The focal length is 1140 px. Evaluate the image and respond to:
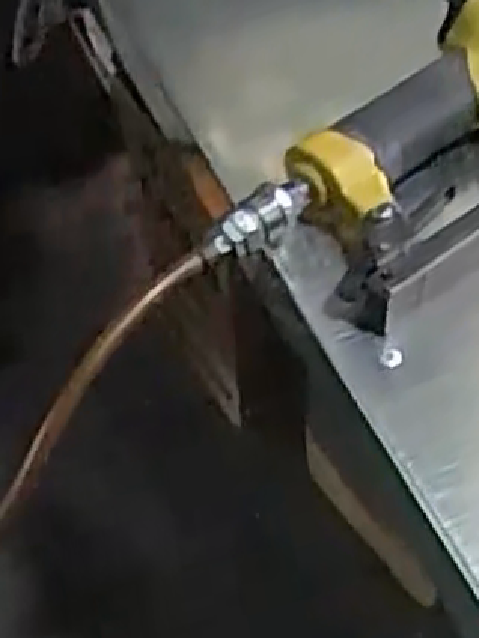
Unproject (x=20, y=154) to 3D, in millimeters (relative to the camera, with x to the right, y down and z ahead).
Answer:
(-291, -217, 1535)

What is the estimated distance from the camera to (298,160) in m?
0.546

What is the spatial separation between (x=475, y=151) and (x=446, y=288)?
10.4 cm

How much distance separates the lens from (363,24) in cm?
157.0

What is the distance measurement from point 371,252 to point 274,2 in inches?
40.24

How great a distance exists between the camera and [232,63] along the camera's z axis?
5.099 ft

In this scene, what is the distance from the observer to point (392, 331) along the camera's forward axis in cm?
50.6

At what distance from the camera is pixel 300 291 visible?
0.539 m

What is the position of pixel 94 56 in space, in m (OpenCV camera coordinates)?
(-0.186, -0.332, 1.489)

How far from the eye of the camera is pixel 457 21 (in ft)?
1.955

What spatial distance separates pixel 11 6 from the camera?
55.11 inches

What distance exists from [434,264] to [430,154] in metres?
0.093

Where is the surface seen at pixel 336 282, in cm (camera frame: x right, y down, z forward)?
(4.4, -1.6, 52.9)

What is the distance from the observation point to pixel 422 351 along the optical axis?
0.503m

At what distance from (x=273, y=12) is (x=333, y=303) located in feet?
3.426

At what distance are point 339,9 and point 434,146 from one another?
0.988 meters

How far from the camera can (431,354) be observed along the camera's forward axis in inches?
19.68
